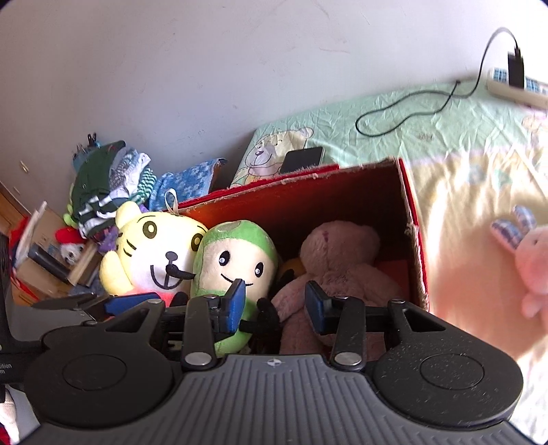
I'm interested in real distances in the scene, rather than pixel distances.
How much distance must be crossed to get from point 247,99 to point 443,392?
0.651 metres

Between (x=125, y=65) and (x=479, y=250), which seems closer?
(x=479, y=250)

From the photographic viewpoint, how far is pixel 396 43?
395 millimetres

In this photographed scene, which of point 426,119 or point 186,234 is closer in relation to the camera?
point 186,234

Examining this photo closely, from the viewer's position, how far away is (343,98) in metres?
0.531

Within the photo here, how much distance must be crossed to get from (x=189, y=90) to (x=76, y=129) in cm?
55.6

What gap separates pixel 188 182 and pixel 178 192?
38 millimetres

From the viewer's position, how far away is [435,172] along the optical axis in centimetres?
30.8

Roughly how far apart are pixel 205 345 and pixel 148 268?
0.614 ft

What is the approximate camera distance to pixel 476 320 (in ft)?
0.583

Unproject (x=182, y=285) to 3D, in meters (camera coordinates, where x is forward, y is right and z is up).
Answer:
(0.235, -0.091, -0.062)

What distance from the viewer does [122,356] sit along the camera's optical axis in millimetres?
51

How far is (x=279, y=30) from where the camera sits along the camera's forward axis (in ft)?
1.403

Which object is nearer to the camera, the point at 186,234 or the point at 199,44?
the point at 186,234

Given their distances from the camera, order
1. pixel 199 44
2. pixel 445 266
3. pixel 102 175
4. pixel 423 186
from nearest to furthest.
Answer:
1. pixel 445 266
2. pixel 423 186
3. pixel 199 44
4. pixel 102 175

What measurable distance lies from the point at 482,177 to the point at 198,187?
0.569 meters

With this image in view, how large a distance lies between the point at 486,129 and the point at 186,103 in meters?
0.688

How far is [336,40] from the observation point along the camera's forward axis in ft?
1.395

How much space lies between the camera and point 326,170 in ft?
0.689

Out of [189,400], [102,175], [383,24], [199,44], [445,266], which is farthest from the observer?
[102,175]

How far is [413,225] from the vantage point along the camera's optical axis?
13.8 cm

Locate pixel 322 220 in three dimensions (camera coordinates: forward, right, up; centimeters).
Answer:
(24.7, 4.6, 0.2)

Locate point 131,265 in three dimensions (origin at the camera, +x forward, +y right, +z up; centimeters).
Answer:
(21.5, -13.8, -4.1)
